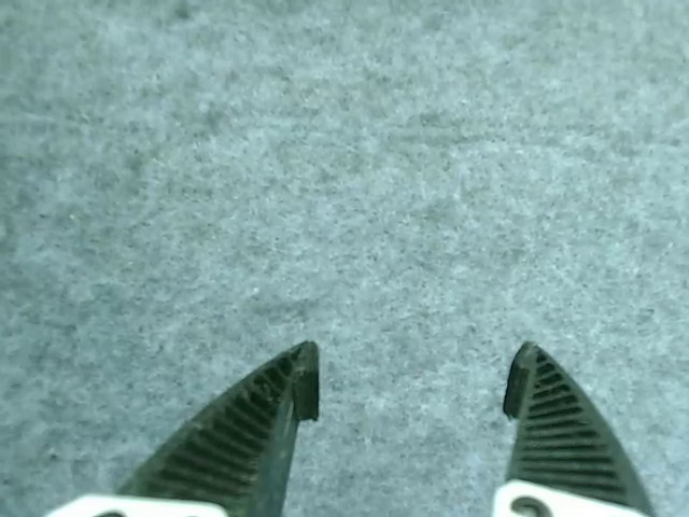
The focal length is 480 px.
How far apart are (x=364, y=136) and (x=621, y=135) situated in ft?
0.311

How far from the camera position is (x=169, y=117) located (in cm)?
15.8

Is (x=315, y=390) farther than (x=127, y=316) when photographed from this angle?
No

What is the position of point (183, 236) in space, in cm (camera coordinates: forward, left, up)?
(15.0, 5.4, 0.7)

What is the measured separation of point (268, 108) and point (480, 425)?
12.3 cm

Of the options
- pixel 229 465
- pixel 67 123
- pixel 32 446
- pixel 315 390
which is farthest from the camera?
pixel 67 123

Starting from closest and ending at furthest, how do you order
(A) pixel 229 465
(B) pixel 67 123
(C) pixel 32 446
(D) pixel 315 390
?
(A) pixel 229 465
(D) pixel 315 390
(C) pixel 32 446
(B) pixel 67 123

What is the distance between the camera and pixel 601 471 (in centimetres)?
8.1

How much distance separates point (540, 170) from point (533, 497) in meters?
0.123

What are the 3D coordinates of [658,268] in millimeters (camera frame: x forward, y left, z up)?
(168, -104, -3)

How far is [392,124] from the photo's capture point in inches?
6.59

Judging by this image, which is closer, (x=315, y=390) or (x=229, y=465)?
(x=229, y=465)

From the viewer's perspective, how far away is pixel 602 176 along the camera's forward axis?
0.568 ft

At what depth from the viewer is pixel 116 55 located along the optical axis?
160mm

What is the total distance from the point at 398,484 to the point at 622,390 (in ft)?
0.257

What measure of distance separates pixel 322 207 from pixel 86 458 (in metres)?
0.099

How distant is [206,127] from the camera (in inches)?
6.25

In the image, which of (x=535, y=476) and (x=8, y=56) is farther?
(x=8, y=56)

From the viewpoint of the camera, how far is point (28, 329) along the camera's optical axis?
0.140 meters

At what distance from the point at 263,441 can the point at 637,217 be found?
5.94 inches

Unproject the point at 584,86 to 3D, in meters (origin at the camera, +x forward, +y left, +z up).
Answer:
(0.180, -0.084, 0.064)

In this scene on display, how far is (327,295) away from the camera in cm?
15.2

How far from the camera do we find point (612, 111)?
0.588ft
